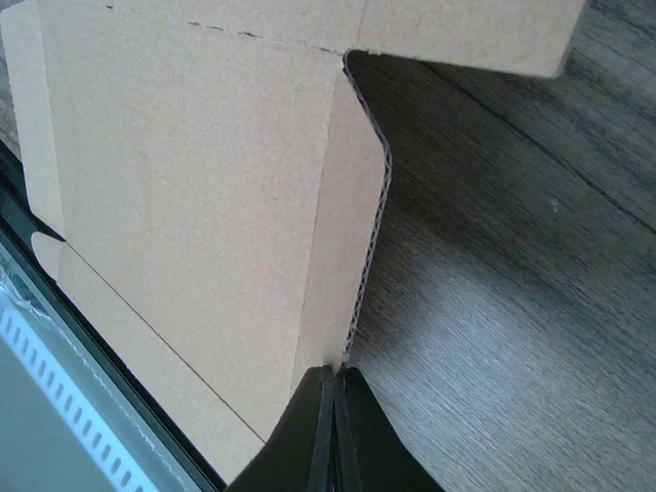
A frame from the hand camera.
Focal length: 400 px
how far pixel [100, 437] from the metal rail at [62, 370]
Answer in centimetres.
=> 5.2 centimetres.
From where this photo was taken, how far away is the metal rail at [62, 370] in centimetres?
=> 27.0 centimetres.
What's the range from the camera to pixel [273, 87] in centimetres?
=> 12.4 centimetres.
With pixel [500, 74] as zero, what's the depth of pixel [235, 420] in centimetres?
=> 5.4 centimetres.
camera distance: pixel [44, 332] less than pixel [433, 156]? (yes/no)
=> No.
